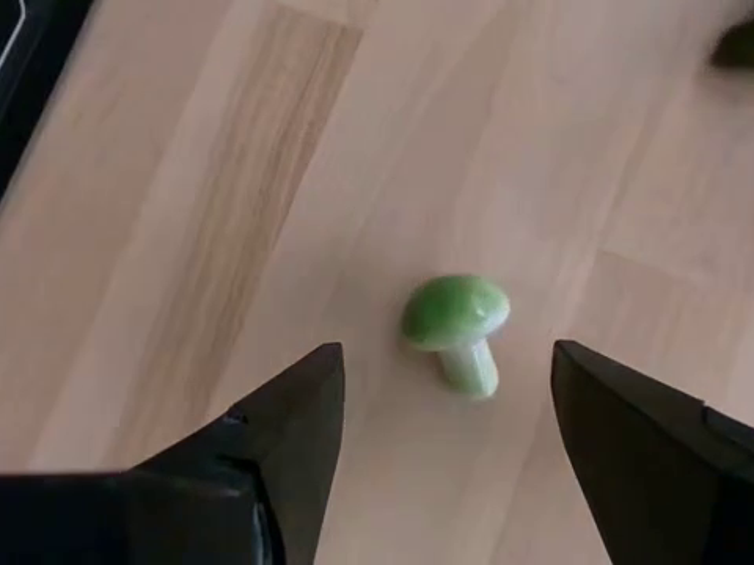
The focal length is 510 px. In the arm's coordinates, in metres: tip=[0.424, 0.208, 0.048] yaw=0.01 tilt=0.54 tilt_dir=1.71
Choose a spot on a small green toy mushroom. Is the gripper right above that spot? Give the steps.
Small green toy mushroom: pixel (454, 328)
Where the gripper would land: (439, 371)
Offset right in the image ≈ 0.004 m
Offset up in the image ≈ 0.011 m
Image right, in the arm's axes = (cos(yaw), sin(yaw)) = (cos(0.01), sin(0.01)) = (1.000, 0.010)
Image up, in the arm's axes = (-sin(yaw), cos(yaw)) = (-0.010, 1.000)
Move = offset right * image right + offset up * image up = 0.004 * (1.000, 0.010) + 0.011 * (-0.010, 1.000) = (0.004, 0.011) m
New position = tip + move = (0.424, 0.208) + (0.004, 0.011) = (0.428, 0.219) m
Length of the move = sqrt(0.004^2 + 0.011^2) = 0.012 m
Lined up (within 0.02 m)? 0.012 < 0.02, so yes
